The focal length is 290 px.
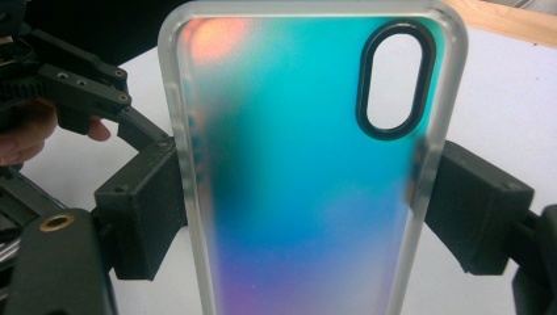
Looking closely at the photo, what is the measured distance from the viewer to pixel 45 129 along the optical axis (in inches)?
7.51

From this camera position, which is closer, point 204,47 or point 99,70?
point 204,47

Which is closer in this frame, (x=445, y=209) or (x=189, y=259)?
(x=445, y=209)

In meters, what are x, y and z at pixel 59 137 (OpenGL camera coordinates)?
(-0.269, 0.025, -0.350)

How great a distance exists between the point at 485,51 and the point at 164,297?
37.7 centimetres

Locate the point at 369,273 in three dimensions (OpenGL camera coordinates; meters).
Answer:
(0.032, -0.040, -0.099)

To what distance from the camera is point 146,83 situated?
15.21 inches

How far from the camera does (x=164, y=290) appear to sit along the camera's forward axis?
205 mm

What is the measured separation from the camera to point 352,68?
7.8 centimetres

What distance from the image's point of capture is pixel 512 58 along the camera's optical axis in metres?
0.28

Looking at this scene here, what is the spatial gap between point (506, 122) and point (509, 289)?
141 mm

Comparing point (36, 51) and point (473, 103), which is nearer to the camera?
point (36, 51)

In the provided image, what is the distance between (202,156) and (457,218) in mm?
76

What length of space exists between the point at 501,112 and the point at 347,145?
24.2cm

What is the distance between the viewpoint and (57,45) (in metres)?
0.17

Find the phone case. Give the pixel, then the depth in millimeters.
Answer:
(309, 163), 86 millimeters

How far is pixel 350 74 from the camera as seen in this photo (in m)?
0.08

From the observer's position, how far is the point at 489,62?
0.29m
